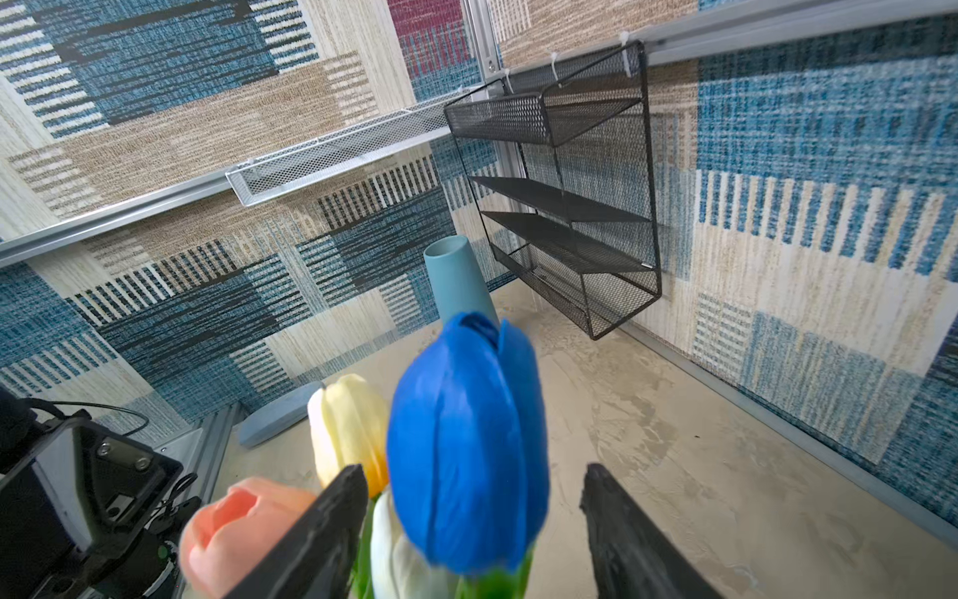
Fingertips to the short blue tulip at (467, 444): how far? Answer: 2.1 centimetres
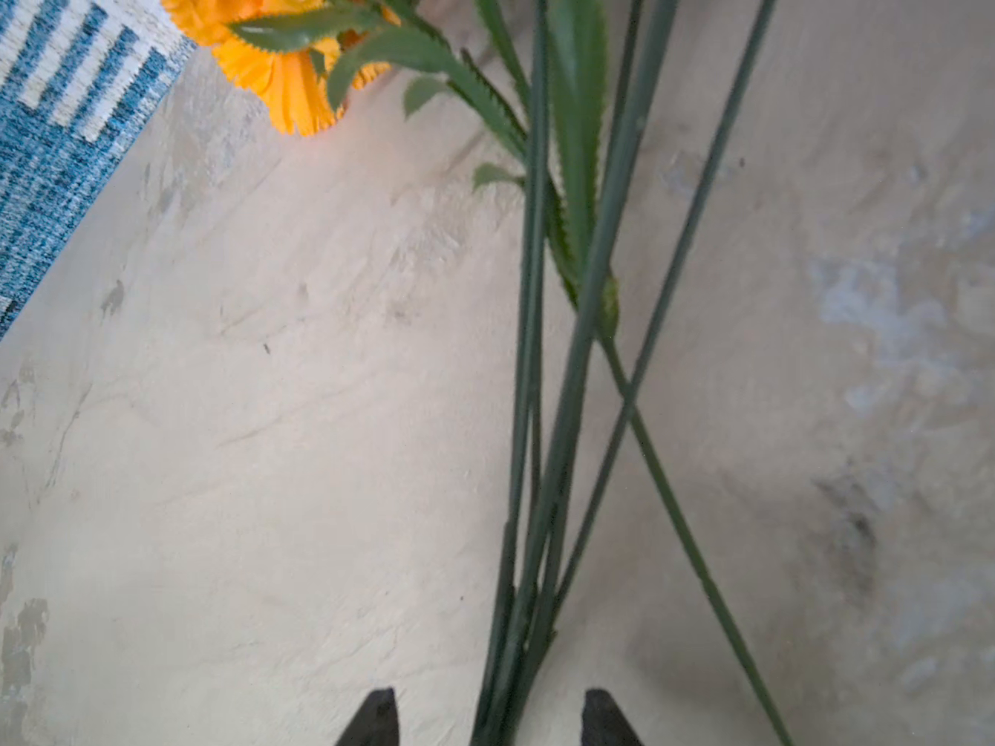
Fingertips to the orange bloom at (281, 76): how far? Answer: 18.2 centimetres
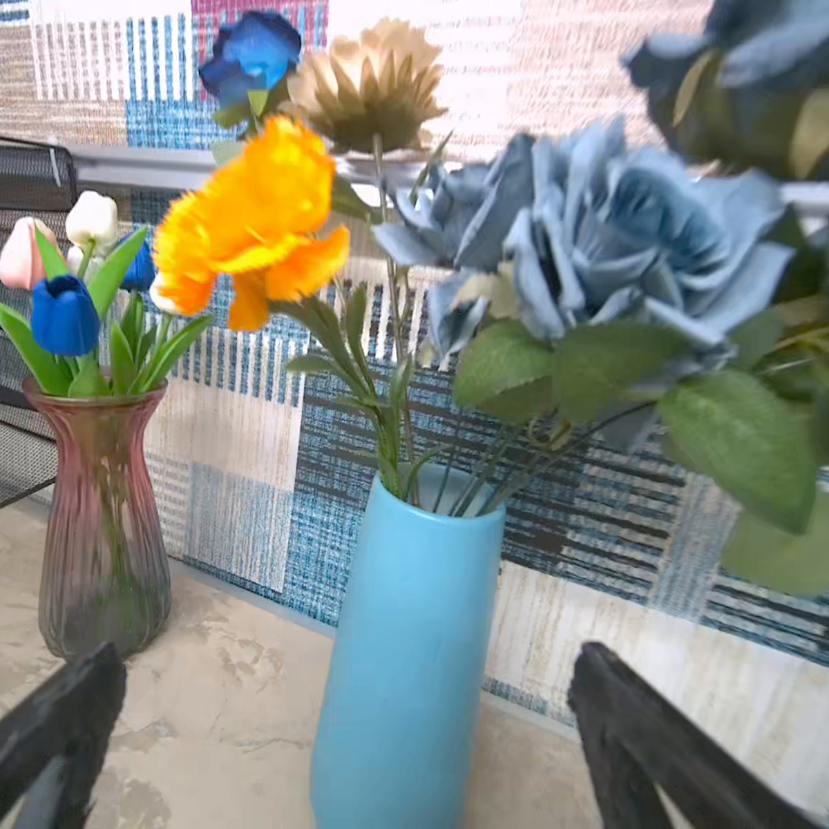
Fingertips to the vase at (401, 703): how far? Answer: 18.4 centimetres
